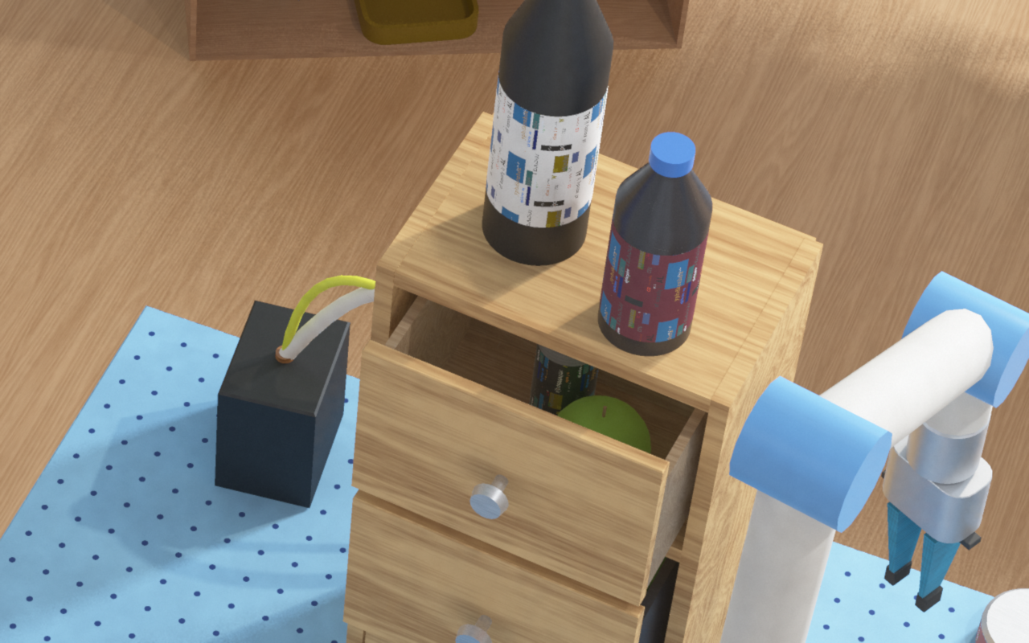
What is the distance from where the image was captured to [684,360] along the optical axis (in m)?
2.481

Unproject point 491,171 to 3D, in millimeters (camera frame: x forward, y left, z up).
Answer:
(2496, 16, 106)

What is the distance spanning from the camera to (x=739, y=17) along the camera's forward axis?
4686 mm

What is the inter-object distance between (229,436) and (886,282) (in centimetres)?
157.2

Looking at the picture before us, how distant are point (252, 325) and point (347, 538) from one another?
0.198 meters

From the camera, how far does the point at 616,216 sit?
2410 mm

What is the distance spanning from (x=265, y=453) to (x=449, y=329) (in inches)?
15.39

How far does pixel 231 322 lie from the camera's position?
4.251 m

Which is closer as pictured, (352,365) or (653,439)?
(653,439)

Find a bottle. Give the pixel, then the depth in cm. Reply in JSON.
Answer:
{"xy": [656, 251], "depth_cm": 240.2}

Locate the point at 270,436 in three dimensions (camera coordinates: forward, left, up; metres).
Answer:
(2.973, 0.205, -0.097)

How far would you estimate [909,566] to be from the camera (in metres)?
2.573

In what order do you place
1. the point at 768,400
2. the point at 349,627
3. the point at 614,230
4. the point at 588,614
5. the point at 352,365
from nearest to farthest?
the point at 768,400 < the point at 614,230 < the point at 588,614 < the point at 349,627 < the point at 352,365

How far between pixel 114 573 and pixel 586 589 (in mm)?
554

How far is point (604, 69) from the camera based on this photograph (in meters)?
2.409

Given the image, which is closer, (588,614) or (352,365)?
(588,614)

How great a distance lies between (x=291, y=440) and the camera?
9.746 ft

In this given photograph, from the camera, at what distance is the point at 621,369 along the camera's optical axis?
2.479m
